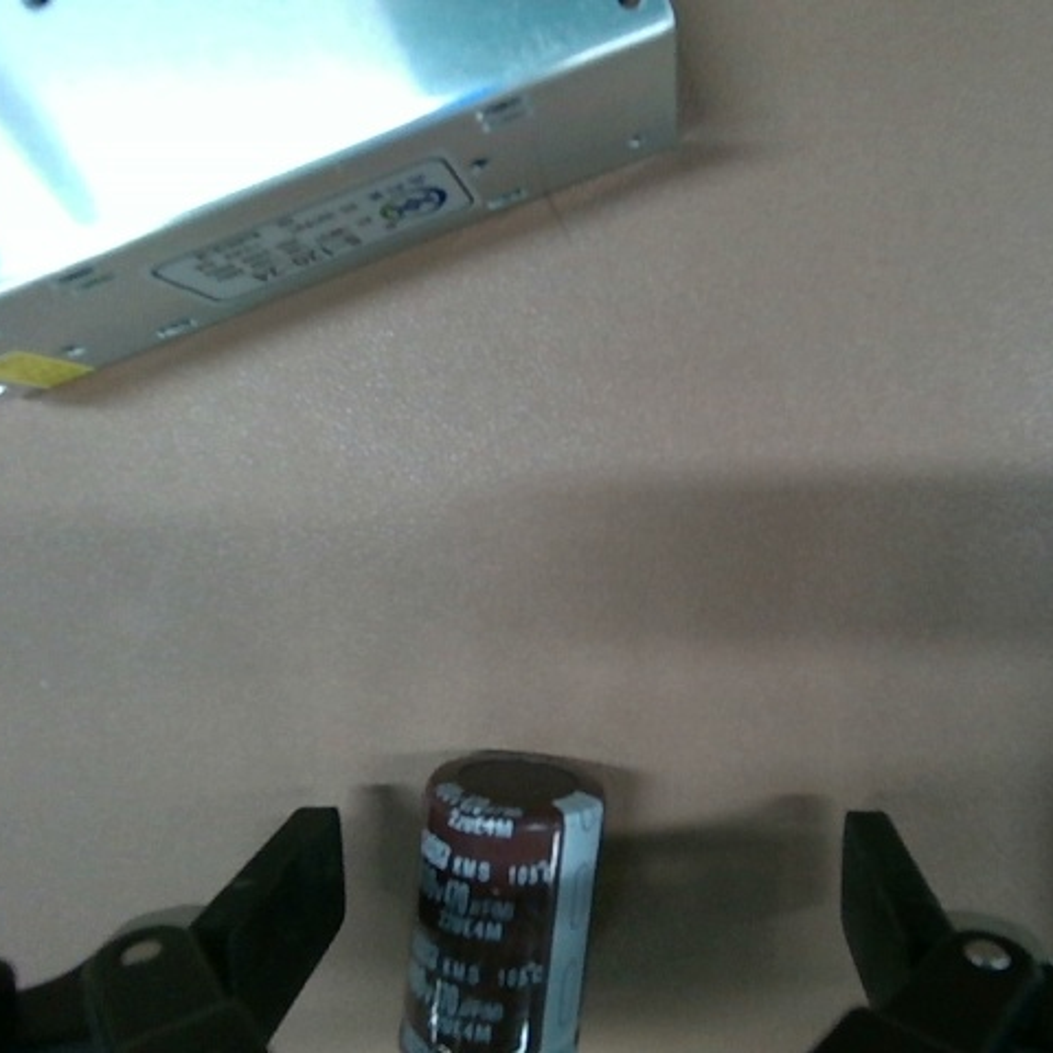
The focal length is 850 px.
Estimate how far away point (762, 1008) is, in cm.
15.8
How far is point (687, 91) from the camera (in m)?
0.149
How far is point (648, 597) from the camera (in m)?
0.154
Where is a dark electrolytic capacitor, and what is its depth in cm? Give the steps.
Position in the image: (510, 845)
Endpoints: (419, 899), (589, 915)
Apparent size = √((589 − 419)² + (915 − 899)²) = 171 px
Physical size ≈ 2.8 cm
Depth = focal length × physical size ÷ apparent size = 850 × 2.8 ÷ 171 = 13.9 cm
